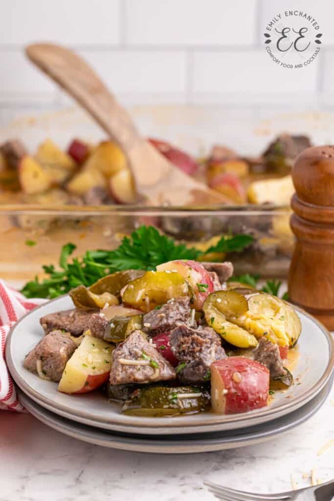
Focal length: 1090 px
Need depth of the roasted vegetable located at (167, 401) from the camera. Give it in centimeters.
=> 63.5
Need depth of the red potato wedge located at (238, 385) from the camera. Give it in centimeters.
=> 62.8
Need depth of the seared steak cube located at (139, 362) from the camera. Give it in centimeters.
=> 63.5
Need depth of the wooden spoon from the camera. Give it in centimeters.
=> 120.0
